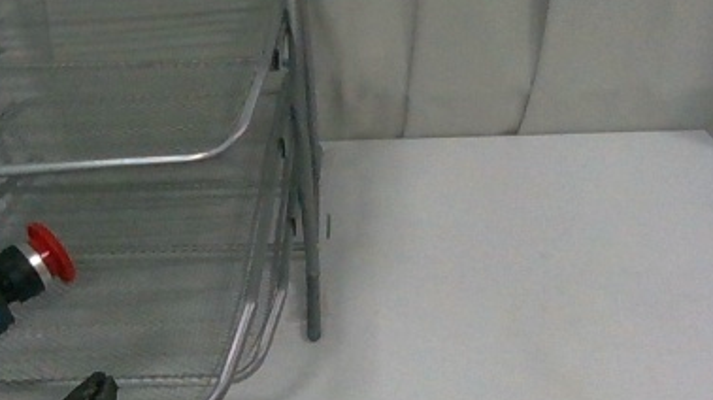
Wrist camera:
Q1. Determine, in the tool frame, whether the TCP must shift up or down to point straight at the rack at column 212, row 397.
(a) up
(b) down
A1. b

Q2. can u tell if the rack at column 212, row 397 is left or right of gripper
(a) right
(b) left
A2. b

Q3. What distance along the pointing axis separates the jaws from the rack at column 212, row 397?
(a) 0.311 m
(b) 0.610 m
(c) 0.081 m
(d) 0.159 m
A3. d

